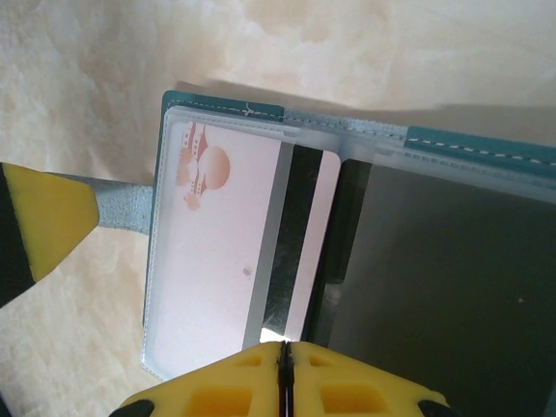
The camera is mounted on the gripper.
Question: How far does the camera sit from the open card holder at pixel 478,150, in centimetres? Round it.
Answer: 8 cm

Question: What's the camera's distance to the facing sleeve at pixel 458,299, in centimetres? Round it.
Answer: 8 cm

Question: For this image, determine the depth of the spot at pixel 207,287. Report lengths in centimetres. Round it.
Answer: 12 cm

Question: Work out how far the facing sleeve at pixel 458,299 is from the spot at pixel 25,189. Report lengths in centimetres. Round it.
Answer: 12 cm

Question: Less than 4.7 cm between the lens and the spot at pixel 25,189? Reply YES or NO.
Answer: NO

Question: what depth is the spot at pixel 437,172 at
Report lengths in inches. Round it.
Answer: 3 in

